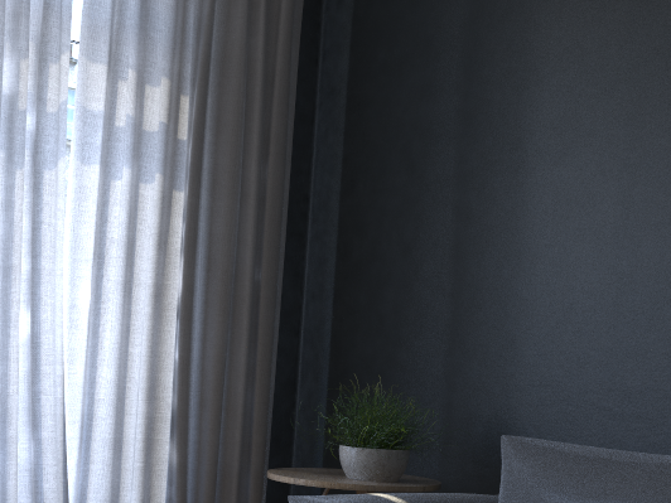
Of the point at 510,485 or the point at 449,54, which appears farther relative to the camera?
the point at 449,54

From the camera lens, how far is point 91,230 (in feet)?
12.8

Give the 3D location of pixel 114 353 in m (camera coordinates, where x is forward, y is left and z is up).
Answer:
(3.94, 0.78, -0.36)

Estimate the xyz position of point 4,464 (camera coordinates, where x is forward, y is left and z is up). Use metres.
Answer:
(3.58, 1.07, -0.69)

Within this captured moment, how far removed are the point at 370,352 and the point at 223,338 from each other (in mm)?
584

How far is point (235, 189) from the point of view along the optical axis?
4243 millimetres

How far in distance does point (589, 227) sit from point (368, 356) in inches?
44.0

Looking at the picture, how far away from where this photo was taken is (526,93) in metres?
3.90

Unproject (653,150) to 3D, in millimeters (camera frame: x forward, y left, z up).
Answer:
(3466, -973, 306)

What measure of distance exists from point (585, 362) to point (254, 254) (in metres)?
1.37

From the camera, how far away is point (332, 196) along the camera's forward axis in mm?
4650

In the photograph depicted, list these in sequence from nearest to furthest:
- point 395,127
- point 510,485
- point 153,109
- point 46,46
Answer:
point 510,485 < point 46,46 < point 153,109 < point 395,127

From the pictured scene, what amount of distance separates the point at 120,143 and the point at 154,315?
622 mm

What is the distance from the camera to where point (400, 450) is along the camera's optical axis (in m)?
3.61

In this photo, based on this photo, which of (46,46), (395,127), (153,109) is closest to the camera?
(46,46)

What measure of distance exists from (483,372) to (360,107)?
1292 mm

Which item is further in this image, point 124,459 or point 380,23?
point 380,23

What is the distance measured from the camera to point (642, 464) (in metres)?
2.99

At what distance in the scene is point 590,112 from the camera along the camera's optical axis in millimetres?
3673

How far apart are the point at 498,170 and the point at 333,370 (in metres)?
1.10

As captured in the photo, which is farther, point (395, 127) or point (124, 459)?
point (395, 127)

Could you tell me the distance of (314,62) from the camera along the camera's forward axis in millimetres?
4813

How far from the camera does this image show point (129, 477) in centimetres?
390
